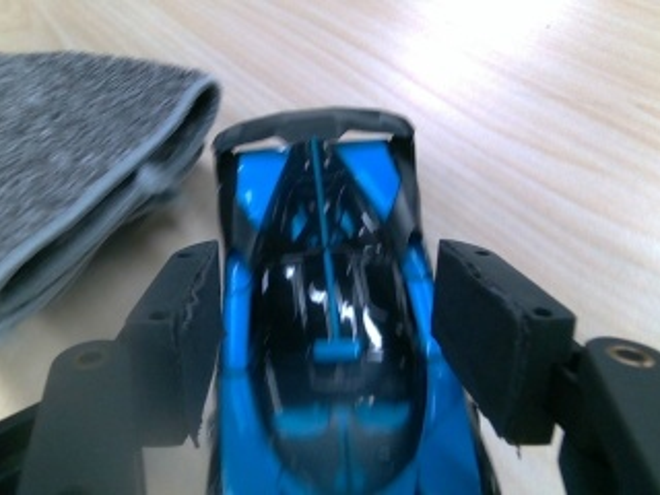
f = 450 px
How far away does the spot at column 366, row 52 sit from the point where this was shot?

Close to 23.4 centimetres.

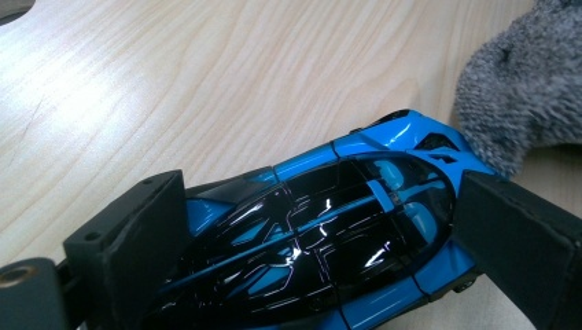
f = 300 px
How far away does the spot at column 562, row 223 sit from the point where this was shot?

Close to 6.1 centimetres.

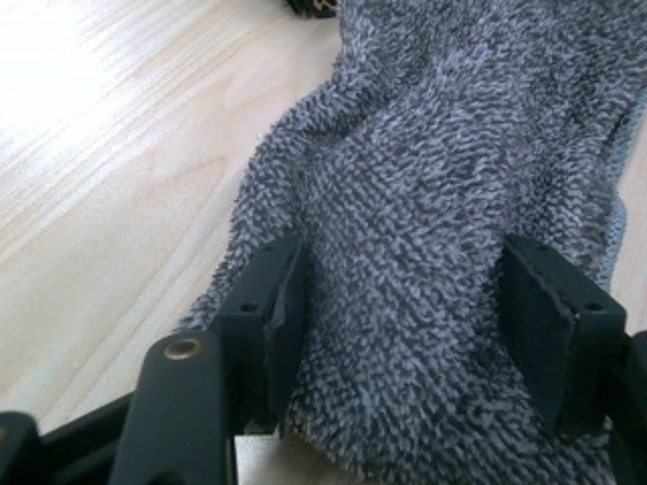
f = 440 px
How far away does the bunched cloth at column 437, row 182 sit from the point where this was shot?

Close to 9.1 centimetres.

